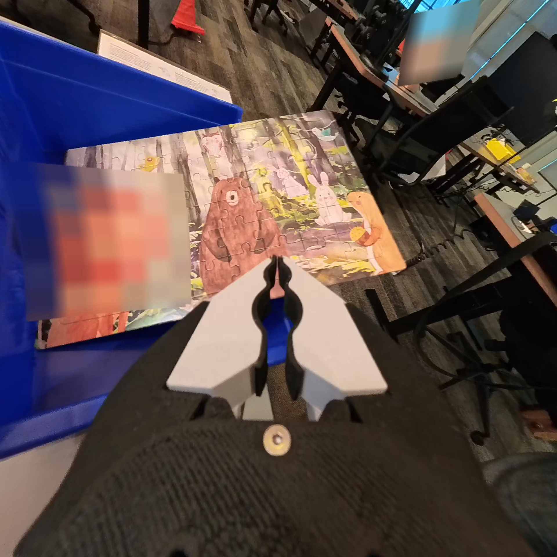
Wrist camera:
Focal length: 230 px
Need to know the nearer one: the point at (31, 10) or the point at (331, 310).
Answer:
the point at (331, 310)
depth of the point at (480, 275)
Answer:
36.8 inches
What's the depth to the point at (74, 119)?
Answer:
9.2 inches
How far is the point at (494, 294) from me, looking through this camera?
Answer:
38.9 inches
